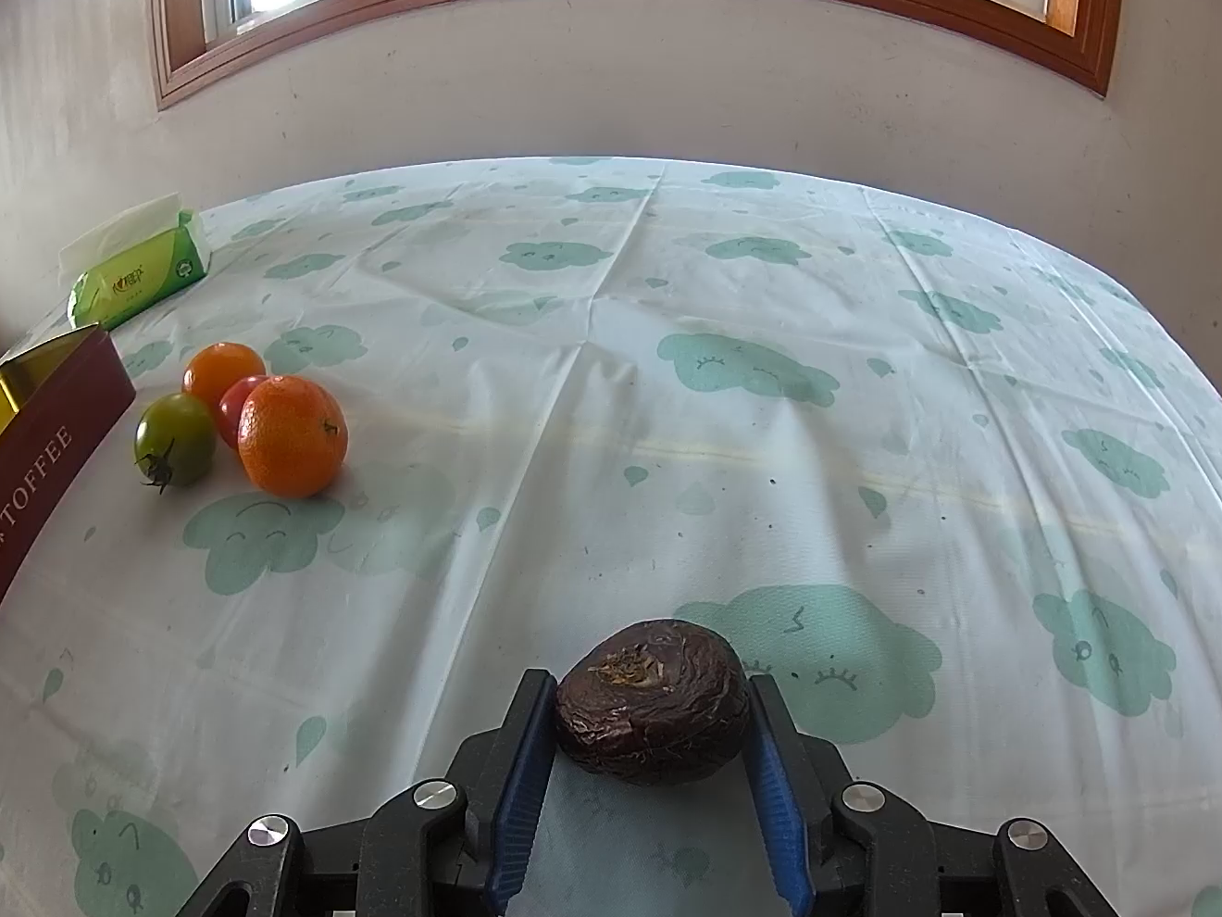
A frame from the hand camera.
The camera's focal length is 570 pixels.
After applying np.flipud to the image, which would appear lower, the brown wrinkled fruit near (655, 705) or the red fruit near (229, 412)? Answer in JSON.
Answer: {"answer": "the red fruit"}
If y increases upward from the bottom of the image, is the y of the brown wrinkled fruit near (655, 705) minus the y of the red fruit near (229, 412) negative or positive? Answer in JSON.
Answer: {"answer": "negative"}
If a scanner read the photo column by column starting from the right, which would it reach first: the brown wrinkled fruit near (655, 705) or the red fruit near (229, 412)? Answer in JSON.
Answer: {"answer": "the brown wrinkled fruit"}
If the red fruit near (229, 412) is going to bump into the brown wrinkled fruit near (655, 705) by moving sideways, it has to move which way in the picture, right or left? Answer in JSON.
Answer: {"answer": "right"}
